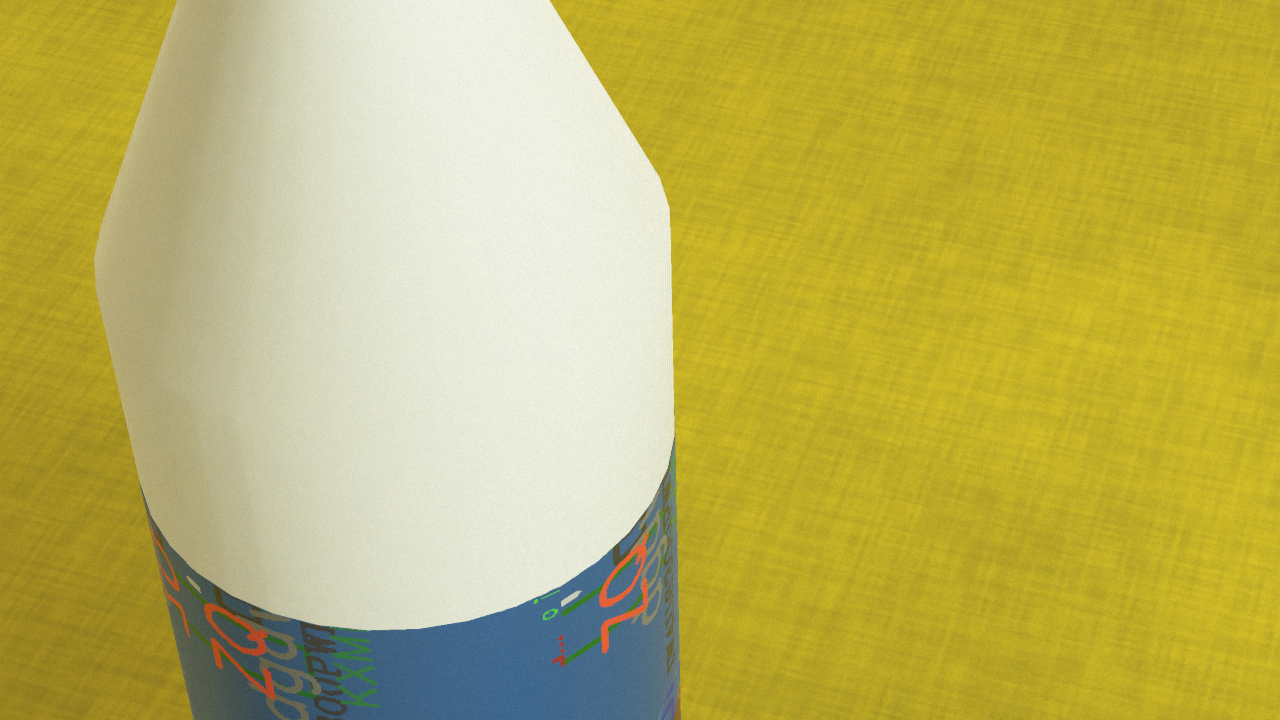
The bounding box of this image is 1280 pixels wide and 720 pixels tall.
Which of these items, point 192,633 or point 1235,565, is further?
point 1235,565

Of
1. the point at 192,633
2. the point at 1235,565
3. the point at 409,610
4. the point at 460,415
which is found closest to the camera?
the point at 460,415

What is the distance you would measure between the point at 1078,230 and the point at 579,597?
1.002ft

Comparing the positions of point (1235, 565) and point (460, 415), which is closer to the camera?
point (460, 415)

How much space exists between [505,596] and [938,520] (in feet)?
0.758

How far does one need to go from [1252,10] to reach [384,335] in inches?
17.15

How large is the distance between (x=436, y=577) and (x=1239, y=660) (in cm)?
24.5

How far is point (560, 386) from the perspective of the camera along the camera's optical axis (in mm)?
313

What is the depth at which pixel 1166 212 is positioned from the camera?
0.621 metres

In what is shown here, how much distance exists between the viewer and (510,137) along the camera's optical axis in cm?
30.2

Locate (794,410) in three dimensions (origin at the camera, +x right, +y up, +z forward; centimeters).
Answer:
(3.5, -1.1, 57.3)

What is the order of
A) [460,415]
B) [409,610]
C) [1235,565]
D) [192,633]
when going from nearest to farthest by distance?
[460,415] < [409,610] < [192,633] < [1235,565]

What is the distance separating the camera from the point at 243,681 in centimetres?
35.0

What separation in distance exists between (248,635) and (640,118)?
33.2 cm

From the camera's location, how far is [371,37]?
0.953ft

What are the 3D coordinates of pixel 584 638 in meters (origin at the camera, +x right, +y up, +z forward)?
(-0.008, -0.038, 0.347)

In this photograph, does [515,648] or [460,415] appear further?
[515,648]

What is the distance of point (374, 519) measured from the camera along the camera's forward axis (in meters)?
0.317

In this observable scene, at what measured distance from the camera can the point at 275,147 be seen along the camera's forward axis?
0.296 m

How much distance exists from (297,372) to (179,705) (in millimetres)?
228

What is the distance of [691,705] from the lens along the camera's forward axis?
51.2 cm

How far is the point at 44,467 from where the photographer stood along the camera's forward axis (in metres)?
0.566

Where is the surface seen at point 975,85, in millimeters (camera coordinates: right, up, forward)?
(87, 72, 660)
